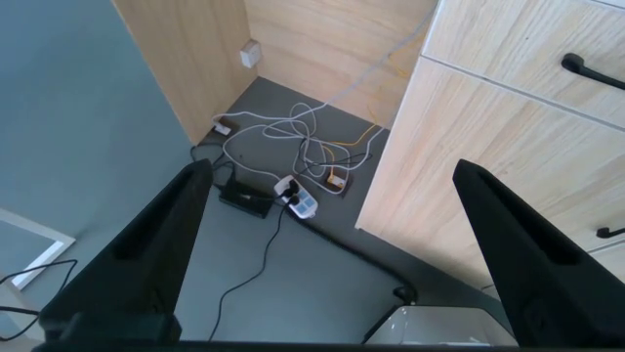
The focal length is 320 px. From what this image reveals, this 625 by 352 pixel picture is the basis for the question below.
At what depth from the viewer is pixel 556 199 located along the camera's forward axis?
0.58 meters

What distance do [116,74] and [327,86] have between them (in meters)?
0.90

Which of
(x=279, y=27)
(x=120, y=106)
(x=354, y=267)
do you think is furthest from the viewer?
(x=120, y=106)

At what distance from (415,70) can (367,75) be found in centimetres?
64.7

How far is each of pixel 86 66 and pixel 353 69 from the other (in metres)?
1.14

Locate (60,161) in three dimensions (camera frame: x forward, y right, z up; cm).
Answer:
(116.3, -90.1, 6.7)

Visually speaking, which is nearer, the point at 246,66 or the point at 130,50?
the point at 246,66

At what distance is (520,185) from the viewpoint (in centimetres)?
59.0

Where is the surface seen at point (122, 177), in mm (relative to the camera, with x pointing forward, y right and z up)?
(1151, -672, 11)

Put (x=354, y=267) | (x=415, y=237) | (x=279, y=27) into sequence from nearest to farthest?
1. (x=415, y=237)
2. (x=354, y=267)
3. (x=279, y=27)

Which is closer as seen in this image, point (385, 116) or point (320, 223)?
point (320, 223)

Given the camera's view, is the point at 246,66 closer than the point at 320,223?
No

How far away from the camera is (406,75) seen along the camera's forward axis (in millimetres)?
1053

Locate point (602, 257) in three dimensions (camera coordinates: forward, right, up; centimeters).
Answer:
(64.1, 55.8, -14.9)

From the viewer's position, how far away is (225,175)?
3.926ft

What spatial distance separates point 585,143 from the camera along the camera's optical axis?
471 mm

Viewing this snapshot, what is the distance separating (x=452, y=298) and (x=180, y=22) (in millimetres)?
1169

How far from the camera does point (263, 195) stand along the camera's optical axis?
1.15 metres

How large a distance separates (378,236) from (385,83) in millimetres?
512

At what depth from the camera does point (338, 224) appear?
1.12 meters

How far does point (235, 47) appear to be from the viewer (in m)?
1.21

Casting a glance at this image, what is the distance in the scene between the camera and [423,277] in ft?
3.43

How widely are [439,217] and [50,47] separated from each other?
1728 millimetres
